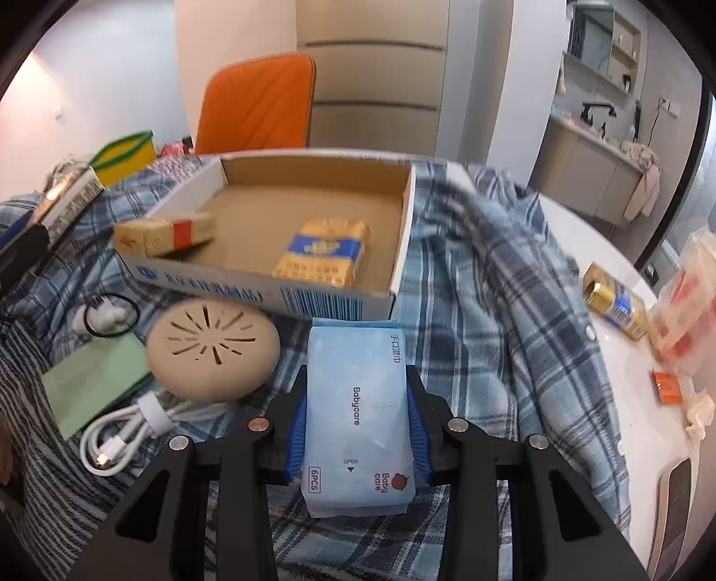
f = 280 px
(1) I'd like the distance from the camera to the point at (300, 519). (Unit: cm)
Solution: 9.7 cm.
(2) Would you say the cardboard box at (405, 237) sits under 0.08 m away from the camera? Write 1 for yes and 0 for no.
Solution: 0
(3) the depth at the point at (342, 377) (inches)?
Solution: I'd estimate 4.1 in.
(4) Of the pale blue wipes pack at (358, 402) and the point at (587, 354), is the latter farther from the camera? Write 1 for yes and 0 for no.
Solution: 1
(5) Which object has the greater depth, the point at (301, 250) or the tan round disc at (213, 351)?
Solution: It's the point at (301, 250).
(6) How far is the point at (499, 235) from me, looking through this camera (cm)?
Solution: About 19.2 cm from the camera.
